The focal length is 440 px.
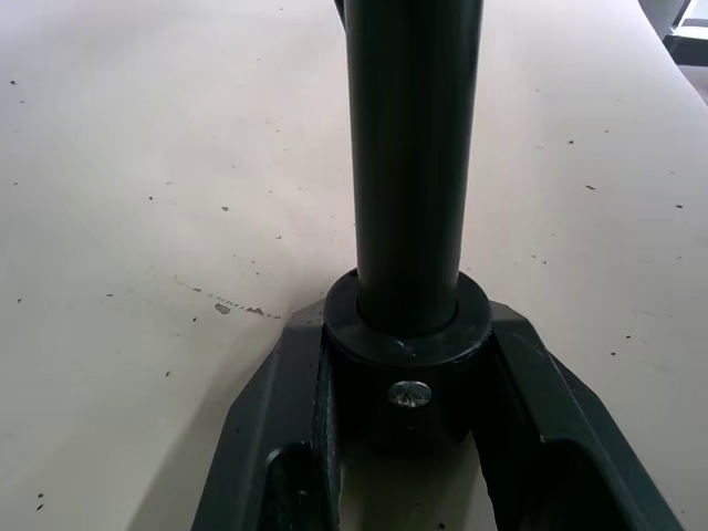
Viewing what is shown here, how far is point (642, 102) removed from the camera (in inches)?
7.58

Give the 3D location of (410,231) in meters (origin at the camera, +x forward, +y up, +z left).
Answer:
(0.062, 0.005, -0.008)

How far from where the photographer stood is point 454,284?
7.0 centimetres

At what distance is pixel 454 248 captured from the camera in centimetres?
6.5

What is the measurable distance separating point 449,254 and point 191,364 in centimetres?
6.7

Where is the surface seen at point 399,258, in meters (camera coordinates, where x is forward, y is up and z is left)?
(0.064, 0.001, -0.007)

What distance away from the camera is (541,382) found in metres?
0.063

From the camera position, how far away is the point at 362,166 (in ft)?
0.201

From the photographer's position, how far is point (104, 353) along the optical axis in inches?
4.01

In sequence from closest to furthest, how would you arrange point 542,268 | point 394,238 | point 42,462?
point 394,238 < point 42,462 < point 542,268

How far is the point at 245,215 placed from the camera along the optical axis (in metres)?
0.136

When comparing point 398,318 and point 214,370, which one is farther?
point 214,370

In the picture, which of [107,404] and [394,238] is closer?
[394,238]

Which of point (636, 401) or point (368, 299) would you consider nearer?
point (368, 299)

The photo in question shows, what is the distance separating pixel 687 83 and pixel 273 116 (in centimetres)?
19.8

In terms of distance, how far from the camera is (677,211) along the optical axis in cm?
14.2

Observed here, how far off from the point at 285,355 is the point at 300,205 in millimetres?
79

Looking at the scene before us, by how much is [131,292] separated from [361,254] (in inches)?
2.97

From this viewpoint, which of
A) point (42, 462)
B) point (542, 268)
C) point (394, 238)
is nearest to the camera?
point (394, 238)

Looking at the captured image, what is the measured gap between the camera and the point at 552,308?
0.368 ft

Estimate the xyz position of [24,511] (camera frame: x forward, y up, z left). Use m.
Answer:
(0.079, -0.045, 0.060)

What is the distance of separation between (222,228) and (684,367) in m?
0.126

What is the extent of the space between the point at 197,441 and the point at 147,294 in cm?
4.4
